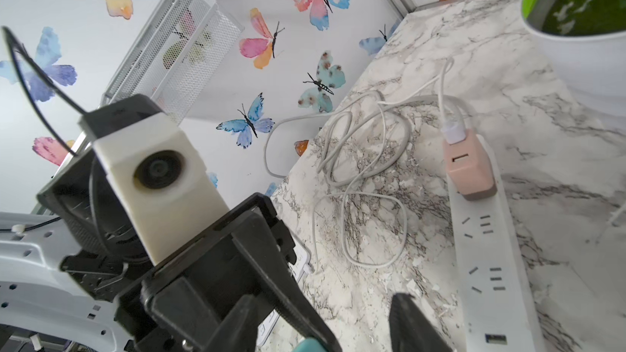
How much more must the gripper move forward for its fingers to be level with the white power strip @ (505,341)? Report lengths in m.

0.039 m

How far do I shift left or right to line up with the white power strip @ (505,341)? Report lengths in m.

0.123 m right

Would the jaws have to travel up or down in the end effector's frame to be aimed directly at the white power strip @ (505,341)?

down

